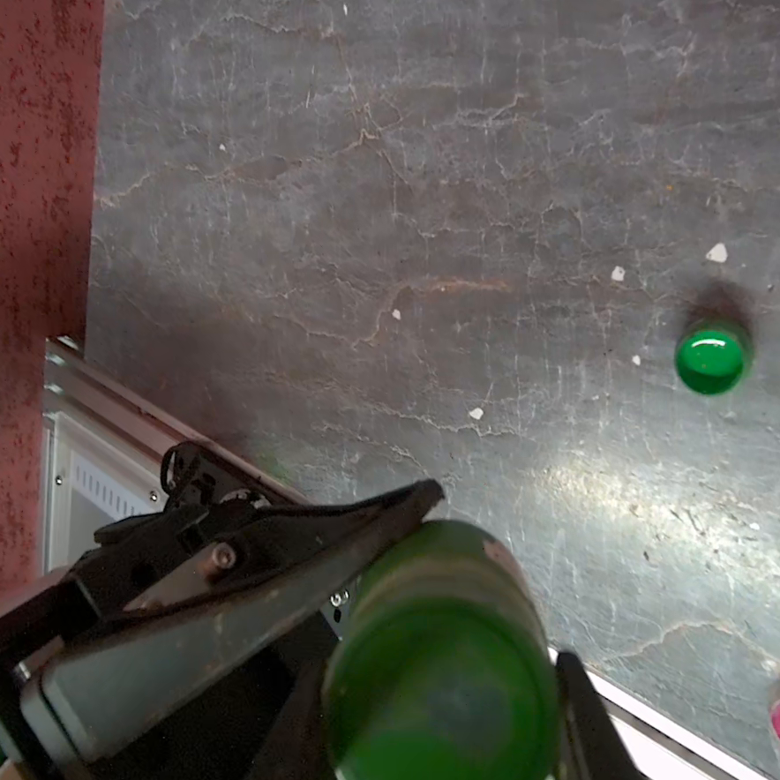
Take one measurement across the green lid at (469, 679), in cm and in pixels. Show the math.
Actual span ~ 3.2 cm
Edges: (323, 699), (554, 668)
Apparent span = sqrt((554 - 323)**2 + (699 - 668)**2) = 233 px
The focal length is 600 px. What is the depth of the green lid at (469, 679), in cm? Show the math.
Distance = focal length * actual span / apparent span = 600 * 3.2 / 233 = 8.2 cm
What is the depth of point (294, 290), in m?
0.428
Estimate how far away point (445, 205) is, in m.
0.359
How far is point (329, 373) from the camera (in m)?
0.422
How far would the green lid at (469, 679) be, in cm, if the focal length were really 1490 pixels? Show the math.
Distance = focal length * actual span / apparent span = 1490 * 3.2 / 233 = 20.5 cm
